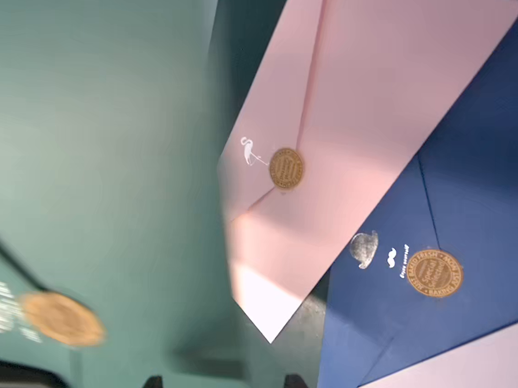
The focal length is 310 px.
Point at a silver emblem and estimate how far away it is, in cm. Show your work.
Position in the image: (364, 242)
Edge pixels: (363, 233), (363, 269)
Size in pixels = 269 - 233 = 36 px
Actual size ≈ 2.1 cm
Depth = focal length · actual size / size in pixels = 310 · 2.1 / 36 = 18.1 cm
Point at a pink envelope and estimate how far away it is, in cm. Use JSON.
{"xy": [385, 36], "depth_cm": 16.1}
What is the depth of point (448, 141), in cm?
15.1
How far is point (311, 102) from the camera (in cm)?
19.1
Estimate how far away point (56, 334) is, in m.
0.110
